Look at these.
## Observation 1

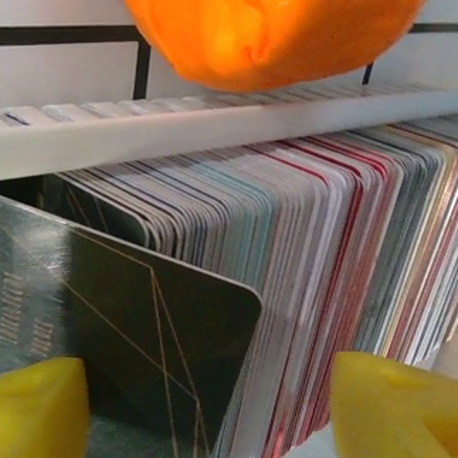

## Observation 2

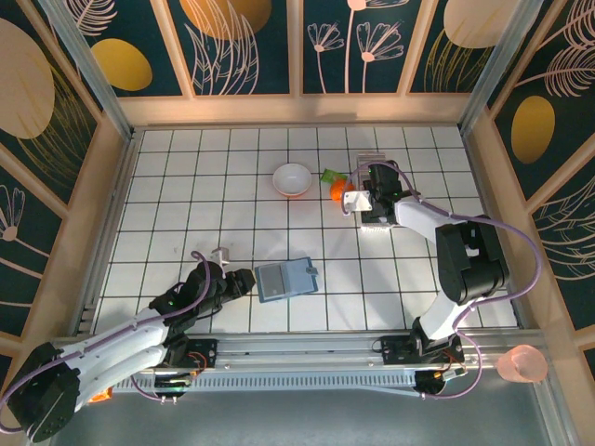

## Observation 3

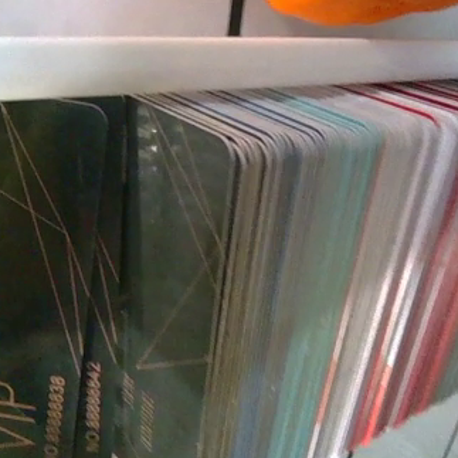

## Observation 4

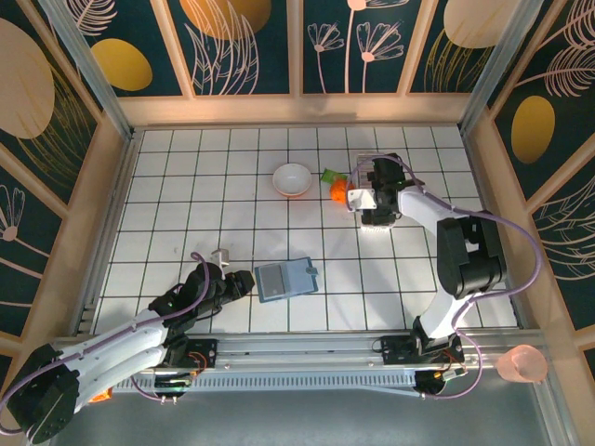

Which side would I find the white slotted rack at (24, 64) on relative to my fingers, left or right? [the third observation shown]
left
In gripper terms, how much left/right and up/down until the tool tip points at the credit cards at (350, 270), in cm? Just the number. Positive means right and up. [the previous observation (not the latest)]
2.6, 1.3
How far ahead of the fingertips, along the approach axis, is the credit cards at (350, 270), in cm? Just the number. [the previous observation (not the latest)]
1.3
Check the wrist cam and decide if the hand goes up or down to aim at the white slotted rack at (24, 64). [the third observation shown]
up
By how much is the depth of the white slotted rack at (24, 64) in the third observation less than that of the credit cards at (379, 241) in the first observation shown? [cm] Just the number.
5.9
